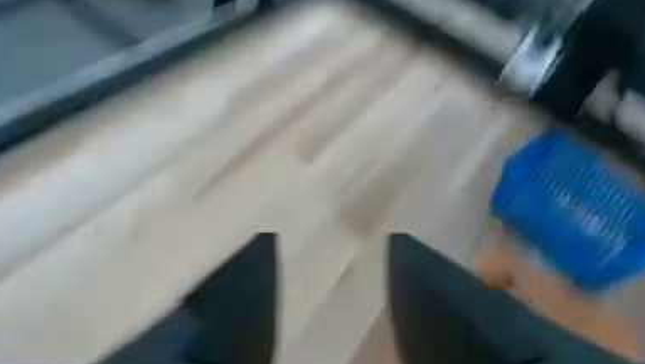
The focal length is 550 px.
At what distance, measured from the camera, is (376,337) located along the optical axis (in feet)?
1.42

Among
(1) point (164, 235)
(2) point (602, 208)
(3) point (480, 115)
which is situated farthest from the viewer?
(3) point (480, 115)

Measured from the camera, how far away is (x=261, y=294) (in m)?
0.08

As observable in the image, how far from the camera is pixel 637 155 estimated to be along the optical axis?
2.330ft

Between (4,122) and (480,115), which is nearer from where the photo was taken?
(4,122)

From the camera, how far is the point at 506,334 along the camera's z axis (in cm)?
6.8

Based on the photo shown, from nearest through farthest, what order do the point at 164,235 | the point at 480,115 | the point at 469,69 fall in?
1. the point at 164,235
2. the point at 480,115
3. the point at 469,69

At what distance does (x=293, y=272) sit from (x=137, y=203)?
14.2 cm

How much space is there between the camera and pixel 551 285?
448 millimetres

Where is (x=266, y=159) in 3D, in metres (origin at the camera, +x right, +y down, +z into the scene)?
(-0.054, -0.022, 0.528)

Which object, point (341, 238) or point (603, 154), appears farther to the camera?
point (603, 154)

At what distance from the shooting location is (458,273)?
0.09 metres

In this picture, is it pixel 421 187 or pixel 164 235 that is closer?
pixel 164 235

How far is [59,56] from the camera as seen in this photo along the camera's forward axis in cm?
180.6

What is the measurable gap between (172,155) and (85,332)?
184 mm

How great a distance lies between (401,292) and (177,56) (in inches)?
21.29

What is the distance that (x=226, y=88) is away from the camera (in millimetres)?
581

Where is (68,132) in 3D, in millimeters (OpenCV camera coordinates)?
(-228, -44, 474)

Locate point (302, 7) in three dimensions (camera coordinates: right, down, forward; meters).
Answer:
(-0.028, -0.241, 0.748)

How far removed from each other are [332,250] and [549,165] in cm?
29.2

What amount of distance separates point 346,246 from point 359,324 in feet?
0.24

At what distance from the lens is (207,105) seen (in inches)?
21.88
